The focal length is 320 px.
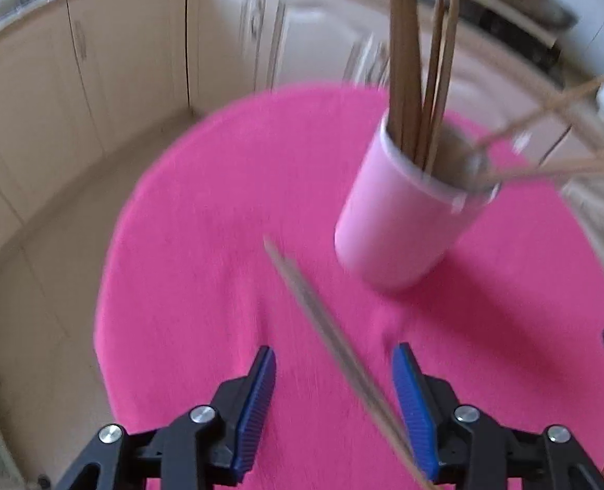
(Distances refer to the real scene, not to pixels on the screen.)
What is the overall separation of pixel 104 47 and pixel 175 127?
539 mm

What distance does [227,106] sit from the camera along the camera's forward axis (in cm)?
109.8

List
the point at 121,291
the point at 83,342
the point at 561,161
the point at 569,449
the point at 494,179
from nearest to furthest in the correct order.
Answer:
the point at 569,449 < the point at 494,179 < the point at 121,291 < the point at 561,161 < the point at 83,342

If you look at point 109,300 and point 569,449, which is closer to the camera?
point 569,449

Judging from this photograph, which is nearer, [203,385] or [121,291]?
[203,385]

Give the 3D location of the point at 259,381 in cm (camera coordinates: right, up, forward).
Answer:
(-1.4, -4.3, 9.5)

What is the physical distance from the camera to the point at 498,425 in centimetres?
6.1

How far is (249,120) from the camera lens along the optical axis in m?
0.311

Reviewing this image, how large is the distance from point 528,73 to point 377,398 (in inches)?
23.40

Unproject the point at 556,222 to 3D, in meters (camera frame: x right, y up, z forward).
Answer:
(0.325, 0.037, 0.316)

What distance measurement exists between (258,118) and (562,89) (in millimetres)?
598

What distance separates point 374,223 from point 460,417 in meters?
0.133

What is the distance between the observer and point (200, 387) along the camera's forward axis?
177 mm

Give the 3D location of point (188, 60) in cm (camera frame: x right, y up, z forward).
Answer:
(-45.4, 72.2, 104.5)

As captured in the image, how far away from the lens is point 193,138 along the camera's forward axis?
0.288 m

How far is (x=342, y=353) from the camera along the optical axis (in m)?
0.200

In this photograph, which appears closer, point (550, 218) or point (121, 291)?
point (121, 291)

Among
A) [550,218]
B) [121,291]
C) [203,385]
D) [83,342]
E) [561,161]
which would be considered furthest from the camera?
[83,342]

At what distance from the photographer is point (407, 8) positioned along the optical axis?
0.445ft

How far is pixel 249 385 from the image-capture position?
0.299 ft

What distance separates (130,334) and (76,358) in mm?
805

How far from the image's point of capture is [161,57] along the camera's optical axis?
3.076 feet

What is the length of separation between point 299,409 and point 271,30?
90.7 centimetres
